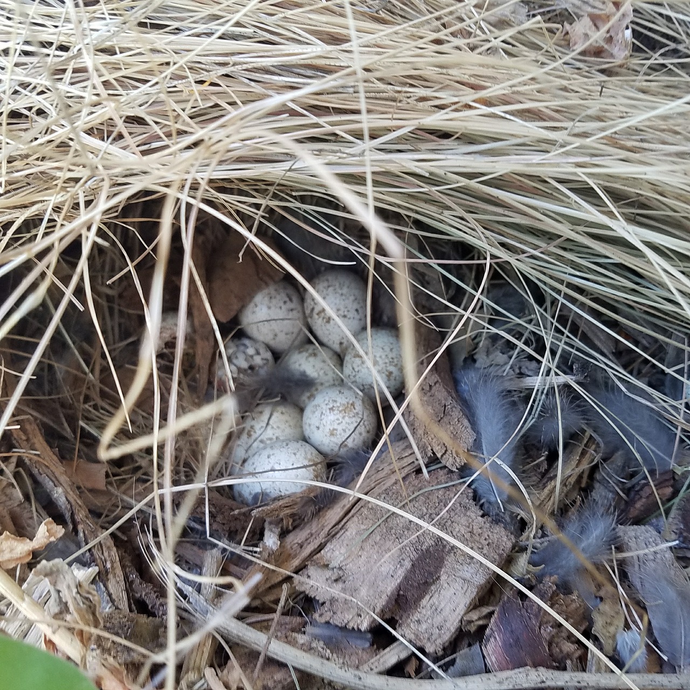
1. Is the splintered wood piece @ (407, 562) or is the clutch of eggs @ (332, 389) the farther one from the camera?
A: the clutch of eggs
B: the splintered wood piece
A: the clutch of eggs
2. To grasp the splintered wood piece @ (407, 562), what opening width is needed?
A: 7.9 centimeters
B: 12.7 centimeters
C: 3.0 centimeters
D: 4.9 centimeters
D: 4.9 centimeters
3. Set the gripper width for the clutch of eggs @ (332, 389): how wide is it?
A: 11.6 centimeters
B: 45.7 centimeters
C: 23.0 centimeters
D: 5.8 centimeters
D: 5.8 centimeters
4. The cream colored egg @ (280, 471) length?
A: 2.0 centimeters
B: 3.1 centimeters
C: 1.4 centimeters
B: 3.1 centimeters
